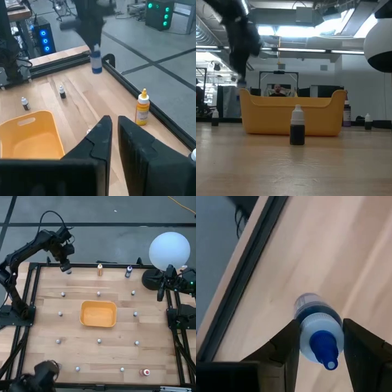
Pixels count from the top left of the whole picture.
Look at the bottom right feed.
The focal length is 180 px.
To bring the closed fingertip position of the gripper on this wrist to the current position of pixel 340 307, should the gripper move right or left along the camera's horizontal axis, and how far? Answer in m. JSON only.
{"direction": "right", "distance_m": 0.055}

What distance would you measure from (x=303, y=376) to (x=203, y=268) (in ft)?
2.787

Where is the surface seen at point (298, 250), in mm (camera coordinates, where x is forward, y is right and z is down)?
(264, 7, -64)

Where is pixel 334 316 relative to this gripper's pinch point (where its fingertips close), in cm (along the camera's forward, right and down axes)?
(0.2, 0.8, -0.6)

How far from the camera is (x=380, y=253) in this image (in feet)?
0.863

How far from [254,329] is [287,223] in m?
0.167

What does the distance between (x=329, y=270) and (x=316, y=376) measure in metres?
0.171

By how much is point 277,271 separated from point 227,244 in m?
0.756

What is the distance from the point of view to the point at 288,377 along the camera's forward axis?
6.4cm

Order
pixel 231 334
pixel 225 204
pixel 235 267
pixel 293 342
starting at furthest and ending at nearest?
pixel 225 204 → pixel 231 334 → pixel 235 267 → pixel 293 342

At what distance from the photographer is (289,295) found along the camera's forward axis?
0.882ft

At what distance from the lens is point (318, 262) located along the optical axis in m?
0.265

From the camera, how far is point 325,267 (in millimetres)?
265

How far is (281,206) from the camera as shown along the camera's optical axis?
0.829ft

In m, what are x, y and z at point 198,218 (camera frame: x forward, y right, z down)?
(0.912, -0.475, -0.376)

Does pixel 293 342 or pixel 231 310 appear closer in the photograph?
pixel 293 342

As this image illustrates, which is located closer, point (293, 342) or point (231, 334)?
point (293, 342)

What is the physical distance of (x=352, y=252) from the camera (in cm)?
26.3

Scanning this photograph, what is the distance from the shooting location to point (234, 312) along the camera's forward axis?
27.1cm

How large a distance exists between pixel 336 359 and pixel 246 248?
0.210m

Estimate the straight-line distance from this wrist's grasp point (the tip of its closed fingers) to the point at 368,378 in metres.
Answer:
0.045

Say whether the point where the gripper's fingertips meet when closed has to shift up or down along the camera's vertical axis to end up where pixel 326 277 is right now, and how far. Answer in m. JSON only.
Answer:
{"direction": "up", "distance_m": 0.045}

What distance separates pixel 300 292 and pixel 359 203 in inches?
6.32

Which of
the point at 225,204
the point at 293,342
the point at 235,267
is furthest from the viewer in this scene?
the point at 225,204

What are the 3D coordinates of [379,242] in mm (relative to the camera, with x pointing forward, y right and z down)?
(262, 131, -79)

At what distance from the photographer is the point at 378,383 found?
59 mm

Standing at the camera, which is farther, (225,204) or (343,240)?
(225,204)
